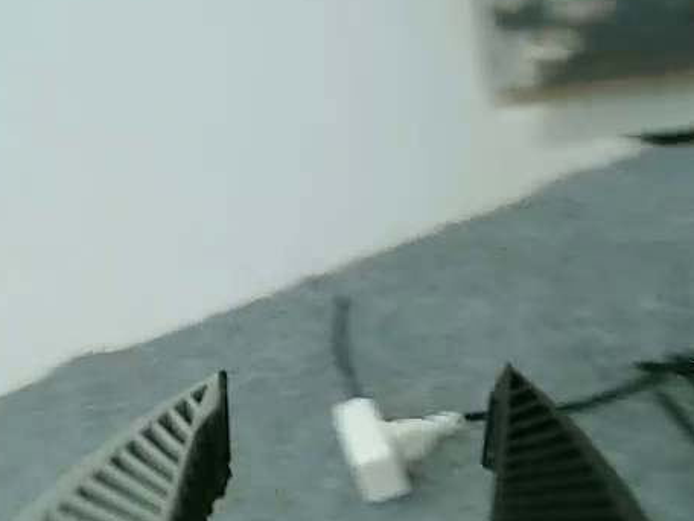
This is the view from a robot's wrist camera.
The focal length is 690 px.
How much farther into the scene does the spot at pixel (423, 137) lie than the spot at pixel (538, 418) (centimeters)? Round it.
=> 41 cm
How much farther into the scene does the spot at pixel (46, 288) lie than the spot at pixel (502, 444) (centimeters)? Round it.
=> 37 cm
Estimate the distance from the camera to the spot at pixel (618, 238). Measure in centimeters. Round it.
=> 49 cm
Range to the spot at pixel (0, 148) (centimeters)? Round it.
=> 43 cm
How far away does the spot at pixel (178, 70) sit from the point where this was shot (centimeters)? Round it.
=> 45 cm
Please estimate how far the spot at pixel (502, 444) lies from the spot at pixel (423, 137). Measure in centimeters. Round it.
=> 43 cm
